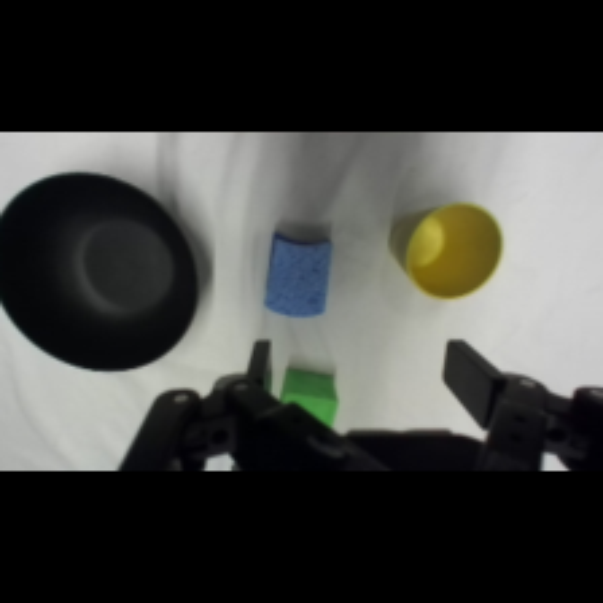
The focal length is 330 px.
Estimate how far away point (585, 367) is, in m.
0.39
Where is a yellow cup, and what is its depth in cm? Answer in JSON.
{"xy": [450, 251], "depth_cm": 32.3}
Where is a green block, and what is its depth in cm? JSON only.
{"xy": [316, 394], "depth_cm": 33.8}
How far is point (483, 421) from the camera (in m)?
0.12
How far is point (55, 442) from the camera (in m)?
0.39
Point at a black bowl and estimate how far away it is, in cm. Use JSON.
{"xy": [95, 273], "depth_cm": 33.4}
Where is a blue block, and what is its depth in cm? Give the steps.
Pixel: (297, 281)
Opposite edges: (294, 316), (303, 244)
Size in the image = √((303 - 294)² + (316 - 244)²) = 73 px
Actual size ≈ 6.9 cm
Depth = focal length · actual size / size in the image = 330 · 6.9 / 73 = 31.2 cm
